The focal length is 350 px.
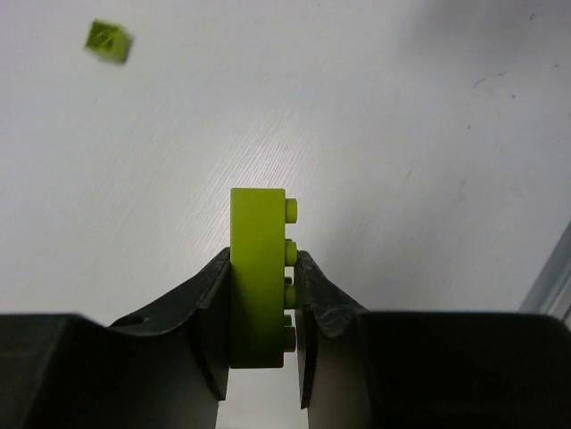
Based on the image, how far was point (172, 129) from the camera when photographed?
14.28 inches

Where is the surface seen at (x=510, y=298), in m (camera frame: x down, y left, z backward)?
(0.078, -0.224, -0.335)

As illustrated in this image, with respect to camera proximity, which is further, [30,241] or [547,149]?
[30,241]

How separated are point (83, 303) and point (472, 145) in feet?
1.395

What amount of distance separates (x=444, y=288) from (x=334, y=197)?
139 millimetres

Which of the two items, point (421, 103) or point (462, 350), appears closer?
point (462, 350)

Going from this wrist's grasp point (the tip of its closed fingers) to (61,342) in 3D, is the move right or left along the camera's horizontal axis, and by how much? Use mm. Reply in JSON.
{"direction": "left", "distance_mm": 16}

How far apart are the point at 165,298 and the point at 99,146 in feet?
1.086

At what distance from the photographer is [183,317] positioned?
0.076 m

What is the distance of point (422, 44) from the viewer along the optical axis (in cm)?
35.0

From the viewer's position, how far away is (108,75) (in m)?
0.369

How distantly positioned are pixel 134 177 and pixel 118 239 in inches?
2.63

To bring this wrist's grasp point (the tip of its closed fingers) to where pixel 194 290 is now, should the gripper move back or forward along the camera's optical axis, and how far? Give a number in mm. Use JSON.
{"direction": "back", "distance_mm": 52}

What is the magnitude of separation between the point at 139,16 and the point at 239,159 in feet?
0.624

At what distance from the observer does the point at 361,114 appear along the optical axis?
35.1cm

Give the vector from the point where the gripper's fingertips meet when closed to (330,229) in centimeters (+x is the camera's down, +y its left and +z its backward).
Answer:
(-0.6, -5.7, -19.9)

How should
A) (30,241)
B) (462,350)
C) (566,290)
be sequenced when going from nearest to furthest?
(462,350) < (566,290) < (30,241)

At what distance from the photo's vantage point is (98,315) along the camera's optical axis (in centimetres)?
35.9

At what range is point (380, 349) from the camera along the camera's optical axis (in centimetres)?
3.3

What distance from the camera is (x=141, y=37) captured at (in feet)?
1.211

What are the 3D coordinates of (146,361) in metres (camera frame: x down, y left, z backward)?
(0.021, 0.020, -0.051)

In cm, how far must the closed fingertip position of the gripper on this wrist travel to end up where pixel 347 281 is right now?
21.3

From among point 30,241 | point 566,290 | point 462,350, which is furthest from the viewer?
point 30,241

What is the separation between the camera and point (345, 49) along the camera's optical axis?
35.5cm

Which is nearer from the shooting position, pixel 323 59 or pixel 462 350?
pixel 462 350

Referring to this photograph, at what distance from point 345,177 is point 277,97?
10.7cm

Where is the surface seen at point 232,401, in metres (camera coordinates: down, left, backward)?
(0.183, 0.046, -0.347)
